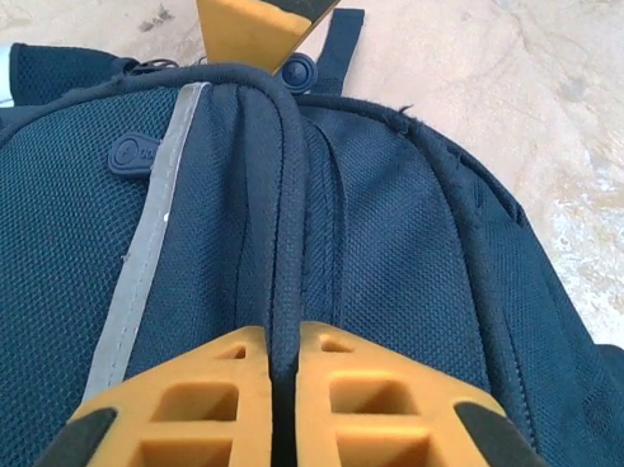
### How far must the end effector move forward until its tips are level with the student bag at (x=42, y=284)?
3.0 cm

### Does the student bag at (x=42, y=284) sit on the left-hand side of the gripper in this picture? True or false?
true

